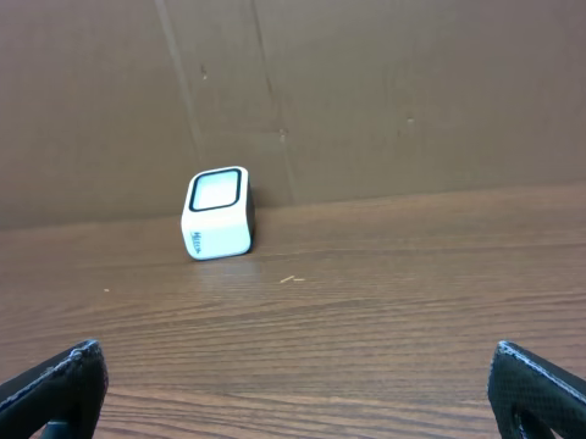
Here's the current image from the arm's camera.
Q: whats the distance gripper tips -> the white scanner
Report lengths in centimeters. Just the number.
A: 44.2
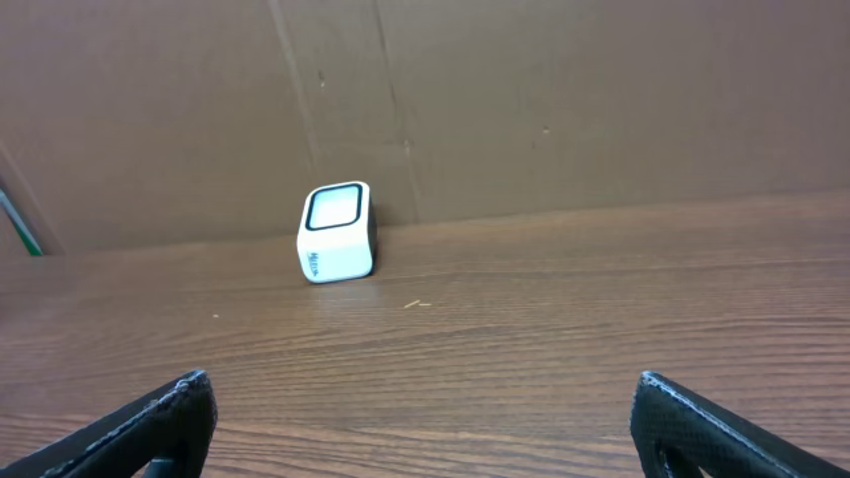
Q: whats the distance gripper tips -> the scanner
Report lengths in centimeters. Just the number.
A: 44.1
